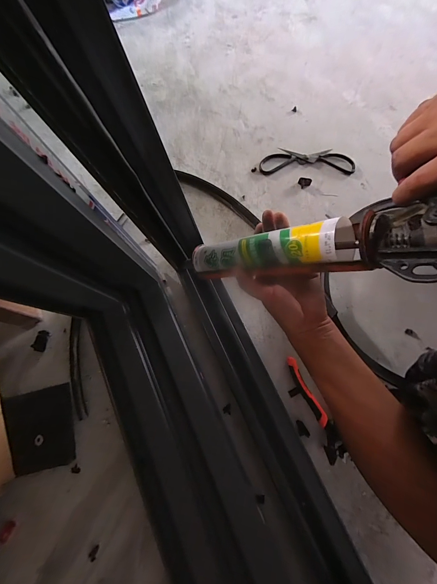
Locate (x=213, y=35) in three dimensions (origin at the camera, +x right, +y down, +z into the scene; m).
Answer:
(-0.016, -0.734, 0.746)

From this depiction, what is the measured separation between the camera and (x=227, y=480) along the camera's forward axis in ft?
1.221

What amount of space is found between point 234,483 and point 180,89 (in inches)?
34.09

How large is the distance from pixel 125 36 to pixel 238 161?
1.806 feet

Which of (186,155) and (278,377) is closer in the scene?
(278,377)

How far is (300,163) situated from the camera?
600 mm

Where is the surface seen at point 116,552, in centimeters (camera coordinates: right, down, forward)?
(-15.3, 38.9, 38.9)

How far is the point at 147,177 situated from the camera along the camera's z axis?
26.1 cm

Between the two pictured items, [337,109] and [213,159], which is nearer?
[213,159]

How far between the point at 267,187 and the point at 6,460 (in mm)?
639

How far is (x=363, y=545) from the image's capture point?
38.8cm

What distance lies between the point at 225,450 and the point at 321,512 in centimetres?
15.8

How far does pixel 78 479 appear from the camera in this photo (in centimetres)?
41.2

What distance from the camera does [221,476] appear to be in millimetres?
371

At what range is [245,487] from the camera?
37.9cm

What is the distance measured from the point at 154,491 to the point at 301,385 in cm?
26.8

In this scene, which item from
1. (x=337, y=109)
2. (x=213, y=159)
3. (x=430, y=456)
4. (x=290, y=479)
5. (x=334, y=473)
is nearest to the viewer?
(x=430, y=456)

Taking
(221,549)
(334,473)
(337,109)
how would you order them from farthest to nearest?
1. (337,109)
2. (334,473)
3. (221,549)

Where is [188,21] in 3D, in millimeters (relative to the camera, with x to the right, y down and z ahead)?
(-89, -790, 760)

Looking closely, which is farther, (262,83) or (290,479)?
(262,83)

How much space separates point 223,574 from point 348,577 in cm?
16.4

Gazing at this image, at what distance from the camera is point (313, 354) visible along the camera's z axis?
0.311 m

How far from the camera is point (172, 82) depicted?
2.234ft
